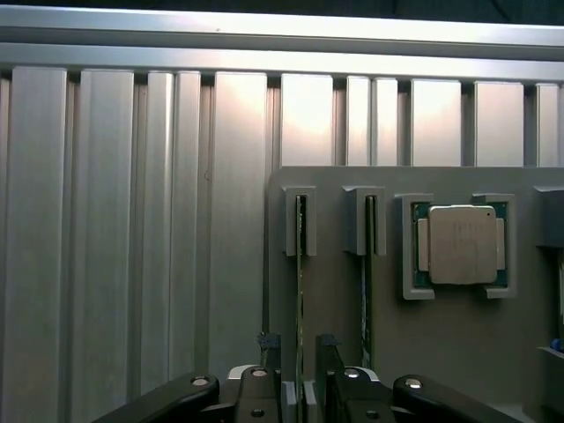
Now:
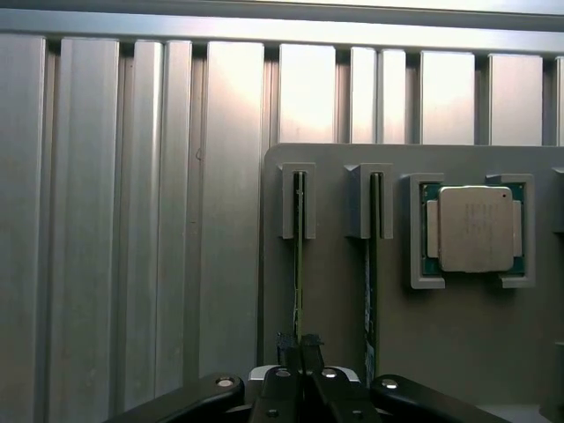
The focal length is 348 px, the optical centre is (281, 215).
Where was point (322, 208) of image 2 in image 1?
[322, 225]
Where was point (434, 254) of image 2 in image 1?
[425, 268]
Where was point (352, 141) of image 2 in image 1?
[348, 161]
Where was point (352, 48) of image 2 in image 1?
[348, 77]
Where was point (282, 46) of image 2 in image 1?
[283, 75]
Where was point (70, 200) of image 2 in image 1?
[90, 219]
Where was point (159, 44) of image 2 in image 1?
[170, 75]
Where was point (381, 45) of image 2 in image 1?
[375, 74]
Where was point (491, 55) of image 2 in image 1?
[476, 82]
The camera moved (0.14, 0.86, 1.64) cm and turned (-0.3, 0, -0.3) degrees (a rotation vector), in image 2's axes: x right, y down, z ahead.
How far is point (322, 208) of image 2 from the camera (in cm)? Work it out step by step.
Match in image 1: (322, 225)
Lens distortion: small
With the camera's turn undone = (322, 225) rotated by (0.3, 0, 0.3) degrees = (322, 223)
Shift in y = 223 - 208 = 15 px
Pixels from centre = 223 - 215 = 8 px
Depth = (focal length * move down - pixels from centre * move ahead) / shift = (348 * 0.86 - 8 * 1.64) / 15 = (299.28 - 13.12) / 15 = 286.16 / 15 = 19.1 cm
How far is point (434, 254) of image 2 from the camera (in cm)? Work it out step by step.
Match in image 1: (425, 268)
Lens distortion: small
With the camera's turn undone = (425, 268) rotated by (0.3, 0, 0.3) degrees = (425, 267)
Shift in y = 267 - 254 = 13 px
Pixels from centre = 267 - 215 = 52 px
Depth = (focal length * move down - pixels from centre * move ahead) / shift = (348 * 0.86 - 52 * 1.64) / 13 = (299.28 - 85.28) / 13 = 214 / 13 = 16.5 cm
